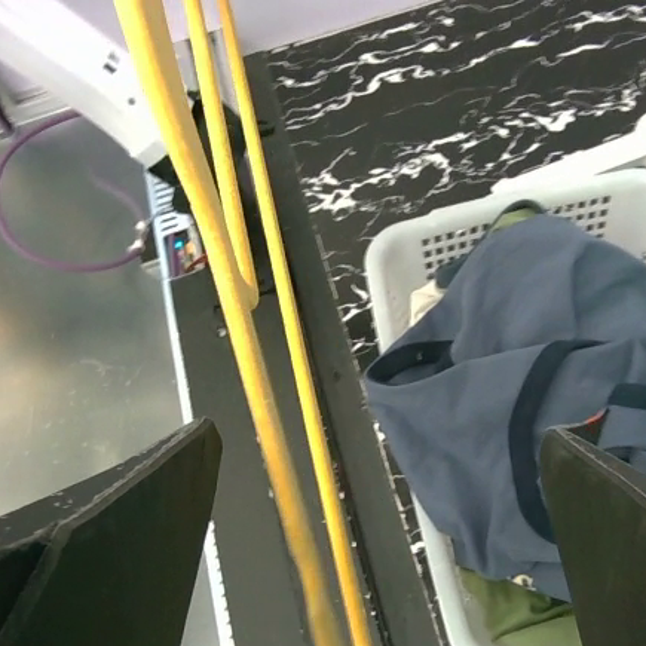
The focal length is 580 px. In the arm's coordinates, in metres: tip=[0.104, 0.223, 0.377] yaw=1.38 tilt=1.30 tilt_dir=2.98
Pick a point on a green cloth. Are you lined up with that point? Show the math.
Green cloth: pixel (533, 624)
Where the gripper would land if lowered straight down: (424, 569)
Gap right in the picture ≈ 0.071 m
Gap up in the picture ≈ -0.042 m
Picture right, in the arm's axes = (cos(yaw), sin(yaw)) = (cos(1.38), sin(1.38)) = (0.190, 0.982)
Picture up, in the arm's axes = (-sin(yaw), cos(yaw)) = (-0.982, 0.190)
Move = gap right × picture right + gap up × picture up = 0.071 × (0.190, 0.982) + (-0.042) × (-0.982, 0.190) = (0.055, 0.062) m
New position = tip + move = (0.104, 0.223) + (0.055, 0.062) = (0.159, 0.285) m
Length of the move = √(0.055² + 0.062²) = 0.083 m
Lined up (within 0.02 m)? 0.083 ≥ 0.02, so no
